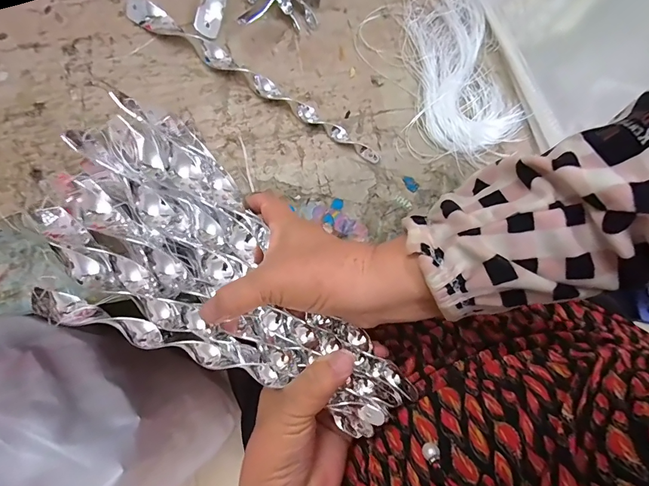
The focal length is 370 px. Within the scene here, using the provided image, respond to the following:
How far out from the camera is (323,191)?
33.8 cm

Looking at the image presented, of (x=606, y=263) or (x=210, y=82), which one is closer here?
(x=606, y=263)

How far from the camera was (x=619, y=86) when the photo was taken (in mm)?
460

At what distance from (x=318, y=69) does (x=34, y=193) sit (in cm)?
29.3

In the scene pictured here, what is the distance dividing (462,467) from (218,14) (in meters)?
0.417

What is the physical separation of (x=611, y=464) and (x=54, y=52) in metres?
0.529

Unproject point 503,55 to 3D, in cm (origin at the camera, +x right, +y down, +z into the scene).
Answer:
(17.7, -18.6, 37.4)

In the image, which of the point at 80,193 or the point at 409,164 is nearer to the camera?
the point at 80,193

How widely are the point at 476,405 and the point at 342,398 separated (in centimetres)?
8.1

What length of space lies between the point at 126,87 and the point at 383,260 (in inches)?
12.41

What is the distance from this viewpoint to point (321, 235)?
23.8cm

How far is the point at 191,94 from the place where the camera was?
1.171 feet

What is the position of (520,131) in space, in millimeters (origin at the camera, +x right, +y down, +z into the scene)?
(188, -107, 362)

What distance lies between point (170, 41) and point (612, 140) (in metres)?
0.385

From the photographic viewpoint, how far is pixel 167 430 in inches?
24.29

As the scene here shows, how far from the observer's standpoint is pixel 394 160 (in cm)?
34.8

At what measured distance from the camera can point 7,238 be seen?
1.050 feet

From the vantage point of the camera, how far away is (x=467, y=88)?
0.365 meters

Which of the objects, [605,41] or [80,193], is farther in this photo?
[605,41]

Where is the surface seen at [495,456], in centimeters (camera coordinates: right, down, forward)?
(8.8, 11.1, 19.6)

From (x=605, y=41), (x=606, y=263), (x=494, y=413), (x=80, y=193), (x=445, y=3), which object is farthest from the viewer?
(x=605, y=41)

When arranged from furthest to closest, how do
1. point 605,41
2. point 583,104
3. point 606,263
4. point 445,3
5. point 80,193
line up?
point 583,104, point 605,41, point 445,3, point 80,193, point 606,263

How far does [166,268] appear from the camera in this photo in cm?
26.6
